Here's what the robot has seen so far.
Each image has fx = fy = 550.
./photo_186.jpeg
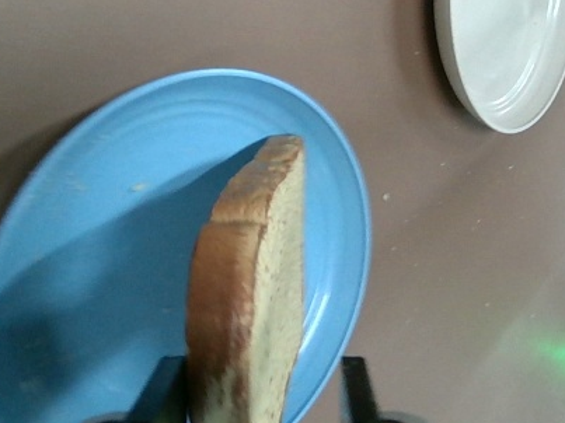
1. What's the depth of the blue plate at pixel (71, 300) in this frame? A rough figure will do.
About 22 cm.
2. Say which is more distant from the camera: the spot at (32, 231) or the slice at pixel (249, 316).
The spot at (32, 231).
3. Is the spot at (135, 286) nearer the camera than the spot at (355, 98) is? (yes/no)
Yes.
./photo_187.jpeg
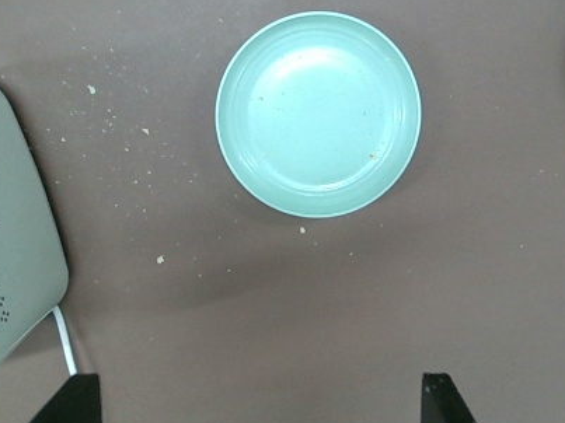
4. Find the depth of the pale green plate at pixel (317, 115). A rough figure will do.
About 54 cm.
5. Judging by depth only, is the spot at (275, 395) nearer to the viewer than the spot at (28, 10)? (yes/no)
No.
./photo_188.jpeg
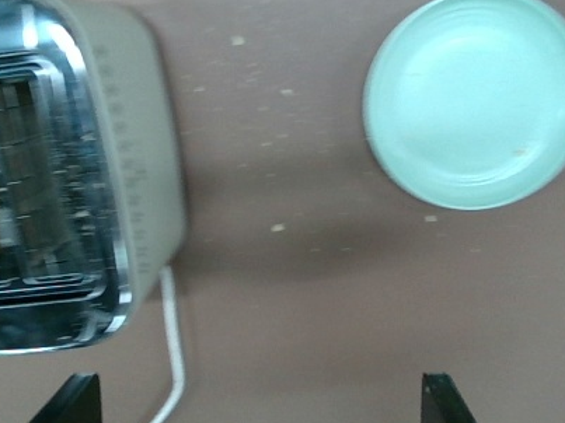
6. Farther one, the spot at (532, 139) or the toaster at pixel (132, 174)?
The spot at (532, 139).
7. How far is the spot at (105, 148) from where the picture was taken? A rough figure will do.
About 35 cm.
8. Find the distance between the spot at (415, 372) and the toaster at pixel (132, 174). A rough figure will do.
About 38 cm.
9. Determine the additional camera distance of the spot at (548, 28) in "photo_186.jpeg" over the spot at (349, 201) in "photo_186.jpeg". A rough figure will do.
About 13 cm.
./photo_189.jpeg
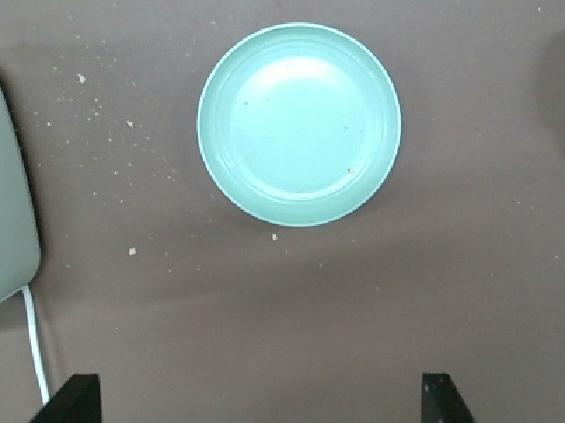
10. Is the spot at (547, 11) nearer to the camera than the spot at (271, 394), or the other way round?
The spot at (547, 11).
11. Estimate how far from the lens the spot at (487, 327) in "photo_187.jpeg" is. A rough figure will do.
About 60 cm.
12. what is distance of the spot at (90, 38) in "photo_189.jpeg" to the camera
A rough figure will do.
About 53 cm.
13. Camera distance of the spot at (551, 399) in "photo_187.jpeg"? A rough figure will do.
About 63 cm.
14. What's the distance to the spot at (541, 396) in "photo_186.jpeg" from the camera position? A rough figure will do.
About 65 cm.
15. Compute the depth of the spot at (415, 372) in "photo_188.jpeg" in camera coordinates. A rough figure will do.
About 59 cm.
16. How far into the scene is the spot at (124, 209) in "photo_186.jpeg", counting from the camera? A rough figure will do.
About 23 cm.
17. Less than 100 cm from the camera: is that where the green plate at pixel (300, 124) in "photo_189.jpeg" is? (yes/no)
Yes.
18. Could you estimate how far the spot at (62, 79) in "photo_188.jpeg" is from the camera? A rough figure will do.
About 33 cm.
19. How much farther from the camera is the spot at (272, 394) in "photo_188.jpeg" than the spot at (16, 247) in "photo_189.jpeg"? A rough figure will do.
9 cm.
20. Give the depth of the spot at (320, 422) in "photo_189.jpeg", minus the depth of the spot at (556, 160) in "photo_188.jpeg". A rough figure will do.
13 cm.
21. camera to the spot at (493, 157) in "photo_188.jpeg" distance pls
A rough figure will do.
About 51 cm.
